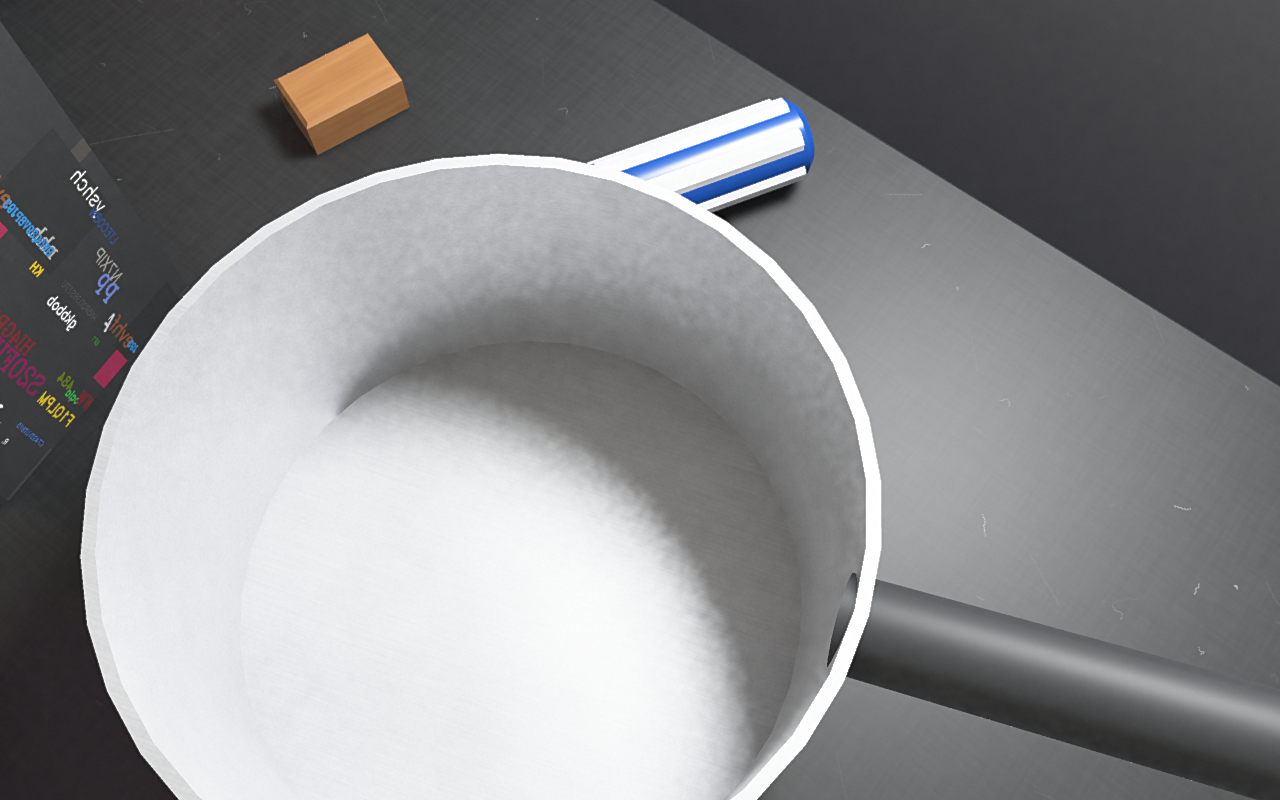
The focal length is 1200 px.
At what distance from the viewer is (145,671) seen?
0.256m

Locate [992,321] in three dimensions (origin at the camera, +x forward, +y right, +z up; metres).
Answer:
(0.379, 0.112, 0.025)

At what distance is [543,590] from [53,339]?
0.155 metres

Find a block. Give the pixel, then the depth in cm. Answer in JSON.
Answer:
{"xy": [342, 93], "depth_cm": 39.3}

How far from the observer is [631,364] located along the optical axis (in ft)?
1.207

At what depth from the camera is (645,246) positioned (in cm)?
30.7

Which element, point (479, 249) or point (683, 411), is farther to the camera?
point (683, 411)

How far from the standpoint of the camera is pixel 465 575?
13.44 inches

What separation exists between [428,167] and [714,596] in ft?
0.468

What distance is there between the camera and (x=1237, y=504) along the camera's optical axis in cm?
35.5

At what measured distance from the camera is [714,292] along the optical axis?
12.04 inches

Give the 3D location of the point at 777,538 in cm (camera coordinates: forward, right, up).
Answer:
(34.6, 4.0, -4.0)

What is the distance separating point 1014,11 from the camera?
58.4 cm

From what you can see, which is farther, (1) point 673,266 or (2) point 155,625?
(1) point 673,266

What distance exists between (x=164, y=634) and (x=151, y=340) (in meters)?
0.068

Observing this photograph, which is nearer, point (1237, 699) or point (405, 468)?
point (1237, 699)

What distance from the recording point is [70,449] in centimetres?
36.1
